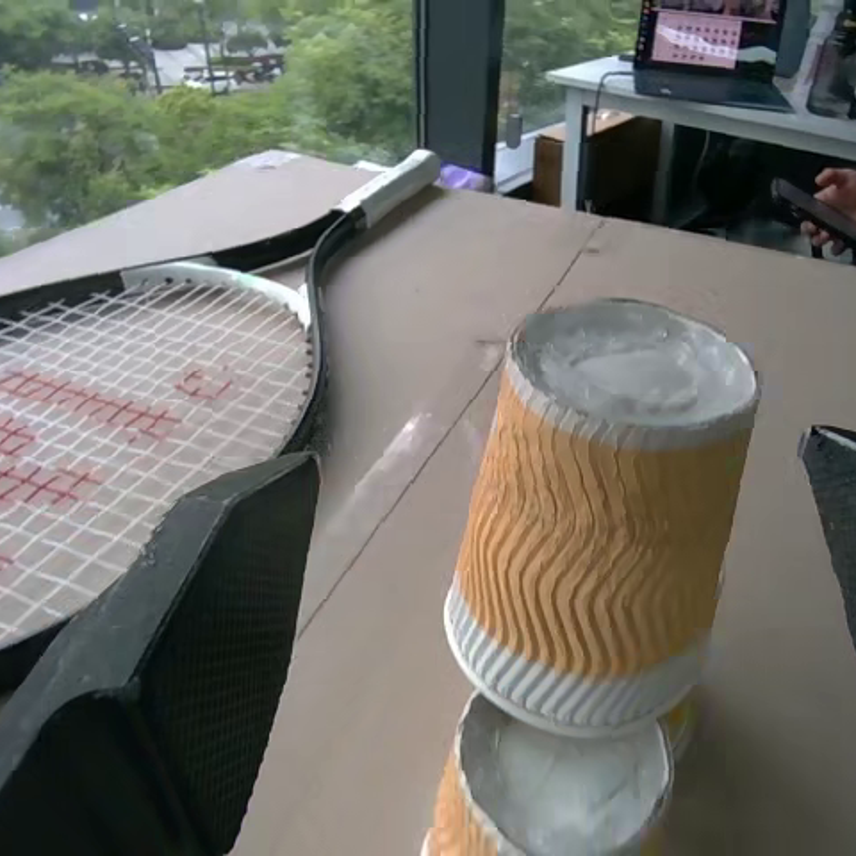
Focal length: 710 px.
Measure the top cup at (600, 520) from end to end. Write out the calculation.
Real span ≈ 10.3 cm
Edge pixels: (551, 730), (652, 305)
Span in the image = √((652 - 551)² + (730 - 305)²) = 437 px
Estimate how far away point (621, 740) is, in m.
0.169
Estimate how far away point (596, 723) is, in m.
0.159
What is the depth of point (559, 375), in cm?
14.6
